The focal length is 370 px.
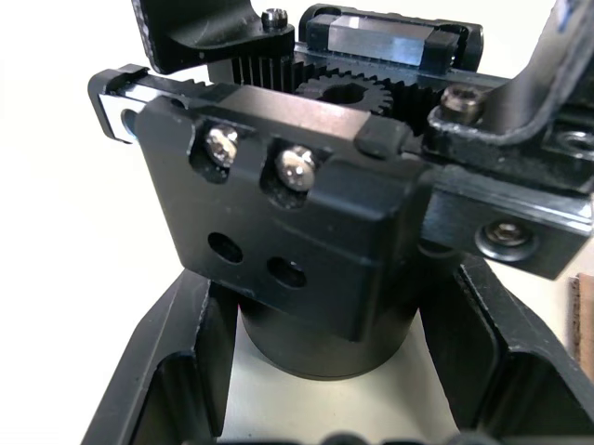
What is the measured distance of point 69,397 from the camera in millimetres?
87

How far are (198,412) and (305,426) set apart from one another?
0.097ft

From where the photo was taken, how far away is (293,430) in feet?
0.268

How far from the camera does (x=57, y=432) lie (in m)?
0.082

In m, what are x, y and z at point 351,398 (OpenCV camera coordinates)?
(0.013, 0.041, 0.086)

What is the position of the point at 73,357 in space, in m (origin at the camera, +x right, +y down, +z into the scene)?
(-0.057, 0.035, 0.093)

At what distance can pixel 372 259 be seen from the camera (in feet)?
0.150

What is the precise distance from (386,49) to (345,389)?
0.241ft

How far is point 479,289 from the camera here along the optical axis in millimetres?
65

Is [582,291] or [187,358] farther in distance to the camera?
[582,291]

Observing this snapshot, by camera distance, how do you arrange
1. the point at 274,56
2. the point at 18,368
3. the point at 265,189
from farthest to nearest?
1. the point at 18,368
2. the point at 274,56
3. the point at 265,189

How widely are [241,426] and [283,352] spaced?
0.022 metres

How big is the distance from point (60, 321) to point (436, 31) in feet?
0.375

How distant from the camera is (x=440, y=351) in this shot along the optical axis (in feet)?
0.243

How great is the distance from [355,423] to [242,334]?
1.36 inches

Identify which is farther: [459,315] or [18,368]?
[18,368]

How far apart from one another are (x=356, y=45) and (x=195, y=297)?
0.178ft

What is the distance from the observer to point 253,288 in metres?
0.056

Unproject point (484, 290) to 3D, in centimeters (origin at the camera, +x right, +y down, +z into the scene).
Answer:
(3.3, 1.2, 6.5)

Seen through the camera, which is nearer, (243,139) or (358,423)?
(243,139)

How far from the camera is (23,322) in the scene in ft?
0.328

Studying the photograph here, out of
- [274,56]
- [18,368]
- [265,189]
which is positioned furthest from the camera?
[18,368]

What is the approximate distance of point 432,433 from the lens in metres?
0.080
